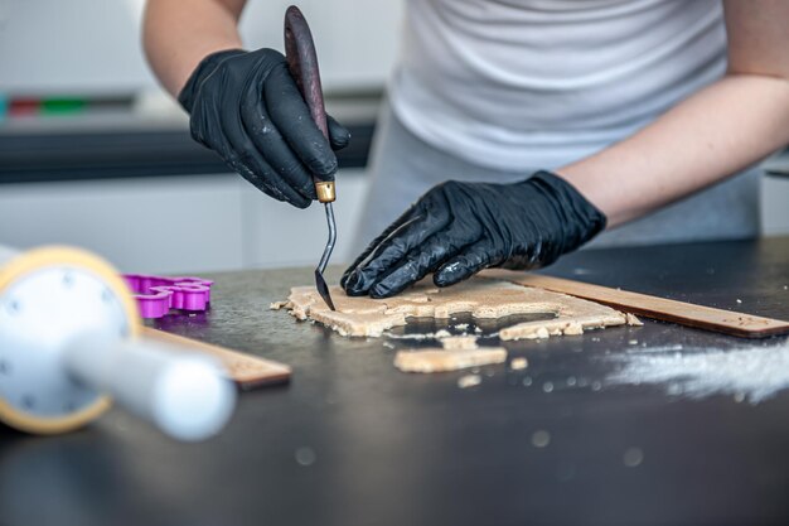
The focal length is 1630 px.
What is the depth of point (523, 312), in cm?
107.5
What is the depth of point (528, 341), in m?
0.994
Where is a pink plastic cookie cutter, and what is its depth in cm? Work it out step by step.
Position in the image: (168, 294)
Opposite edges: (131, 290), (209, 295)
Size in the image = √((209 − 131)² + (295 − 290)²) = 78 px
True size ≈ 5.3 cm
Depth = focal length × true size ÷ size in the image = 1630 × 5.3 ÷ 78 = 110.8 cm
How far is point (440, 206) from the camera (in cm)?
116.9
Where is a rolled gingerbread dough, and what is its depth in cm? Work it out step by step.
Position in the image: (450, 304)
Opposite edges: (271, 304), (624, 317)
Size in the image = √((624 − 271)² + (317 − 304)²) = 353 px
True size ≈ 23.3 cm
Depth = focal length × true size ÷ size in the image = 1630 × 23.3 ÷ 353 = 107.6 cm
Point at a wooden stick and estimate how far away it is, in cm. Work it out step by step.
Position in the image: (230, 358)
Opposite edges: (143, 329), (287, 380)
Size in the image = √((287 − 143)² + (380 − 329)²) = 153 px
True size ≈ 8.6 cm
Depth = focal length × true size ÷ size in the image = 1630 × 8.6 ÷ 153 = 91.6 cm
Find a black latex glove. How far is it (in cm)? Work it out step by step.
Position in the image: (474, 235)
Opposite edges: (345, 270), (590, 204)
Size in the image = √((590 − 345)² + (270 − 204)²) = 254 px
True size ≈ 18.1 cm
Depth = focal length × true size ÷ size in the image = 1630 × 18.1 ÷ 254 = 116.2 cm
